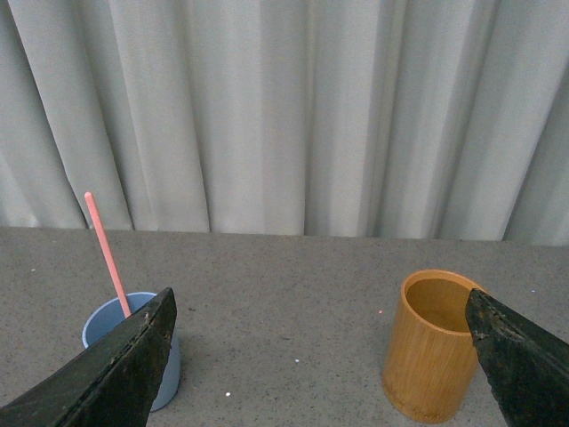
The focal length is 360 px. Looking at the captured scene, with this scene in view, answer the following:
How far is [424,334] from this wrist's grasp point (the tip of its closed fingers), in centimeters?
24.2

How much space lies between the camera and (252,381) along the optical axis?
0.388m

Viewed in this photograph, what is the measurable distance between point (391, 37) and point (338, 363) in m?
0.439

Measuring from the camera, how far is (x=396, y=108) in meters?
0.561

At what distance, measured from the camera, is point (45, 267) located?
0.559m

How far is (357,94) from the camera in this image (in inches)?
20.26

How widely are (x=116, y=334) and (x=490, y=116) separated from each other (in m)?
0.616

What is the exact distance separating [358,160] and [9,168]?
0.584m

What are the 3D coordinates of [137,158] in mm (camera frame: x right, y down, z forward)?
(-245, -98, 585)

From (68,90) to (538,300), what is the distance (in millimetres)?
733

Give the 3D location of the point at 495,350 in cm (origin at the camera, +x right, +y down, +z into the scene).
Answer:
(5.2, 3.3, 8.7)

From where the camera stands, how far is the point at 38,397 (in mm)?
62

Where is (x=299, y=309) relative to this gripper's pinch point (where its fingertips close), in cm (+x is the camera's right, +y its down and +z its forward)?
(1.1, 10.1, 38.0)

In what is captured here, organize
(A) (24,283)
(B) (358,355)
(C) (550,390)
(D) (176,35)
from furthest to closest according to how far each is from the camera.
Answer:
1. (A) (24,283)
2. (D) (176,35)
3. (B) (358,355)
4. (C) (550,390)

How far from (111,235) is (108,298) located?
0.166 m

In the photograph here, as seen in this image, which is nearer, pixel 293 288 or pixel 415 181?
pixel 293 288

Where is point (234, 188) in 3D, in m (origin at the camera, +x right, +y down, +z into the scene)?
(-0.086, -0.051, 0.603)

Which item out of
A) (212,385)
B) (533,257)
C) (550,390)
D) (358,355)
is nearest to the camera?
(550,390)

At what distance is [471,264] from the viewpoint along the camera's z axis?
0.562 metres

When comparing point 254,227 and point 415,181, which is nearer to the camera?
point 415,181

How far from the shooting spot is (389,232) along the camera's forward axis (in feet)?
2.163

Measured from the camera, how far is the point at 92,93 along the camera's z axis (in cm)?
53.5

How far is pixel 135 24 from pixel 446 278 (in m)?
0.485

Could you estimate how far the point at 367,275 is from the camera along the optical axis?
1.768 ft

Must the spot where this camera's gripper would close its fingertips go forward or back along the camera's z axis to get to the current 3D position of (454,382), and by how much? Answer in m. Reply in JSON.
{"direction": "forward", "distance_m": 0.220}

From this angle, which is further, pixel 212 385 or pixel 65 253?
pixel 65 253

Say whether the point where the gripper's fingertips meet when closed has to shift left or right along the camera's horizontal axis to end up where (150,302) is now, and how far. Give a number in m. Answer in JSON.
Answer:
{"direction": "left", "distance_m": 0.042}
